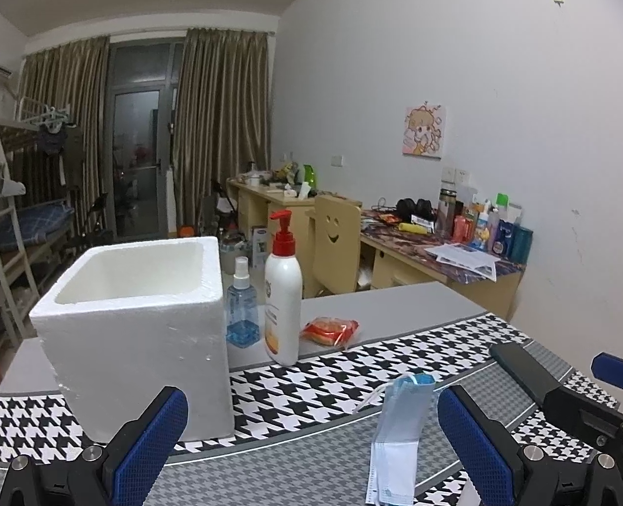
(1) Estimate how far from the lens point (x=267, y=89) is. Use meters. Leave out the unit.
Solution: 3.51
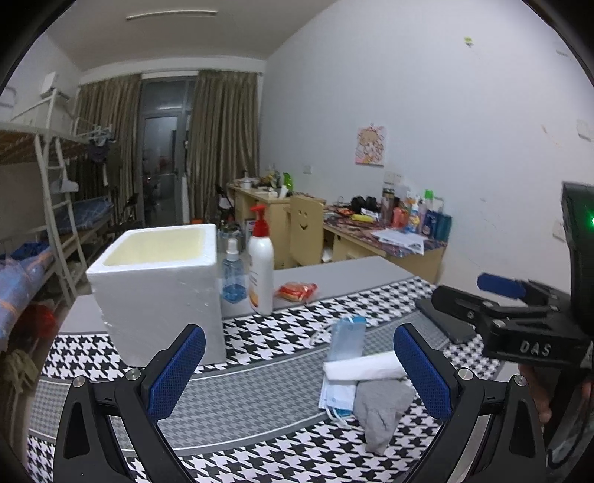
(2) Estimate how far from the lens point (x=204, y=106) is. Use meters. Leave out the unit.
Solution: 2.84
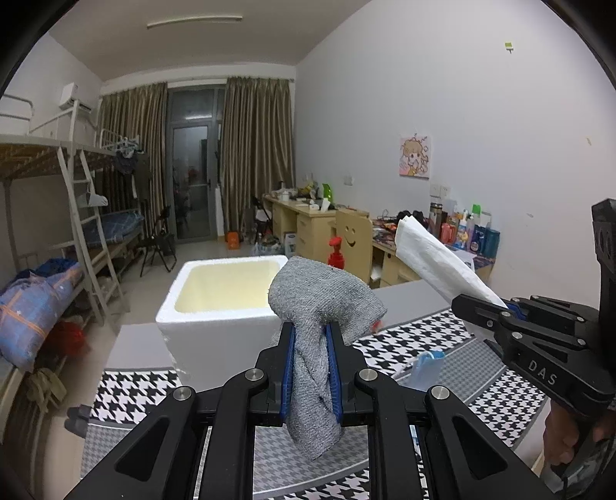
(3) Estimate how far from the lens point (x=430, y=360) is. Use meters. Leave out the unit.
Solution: 0.26
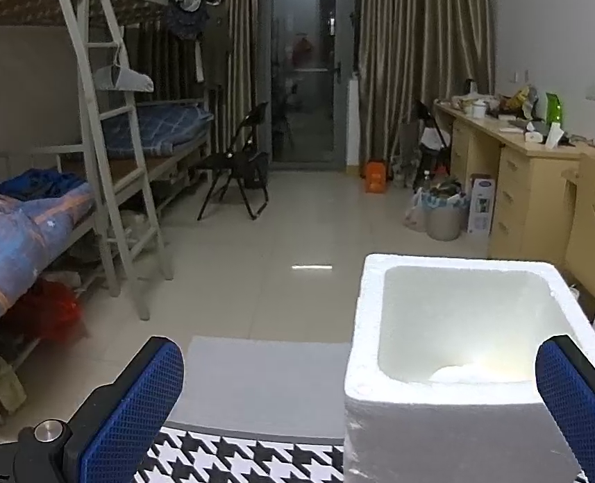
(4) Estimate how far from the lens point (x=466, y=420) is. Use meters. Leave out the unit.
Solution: 0.21
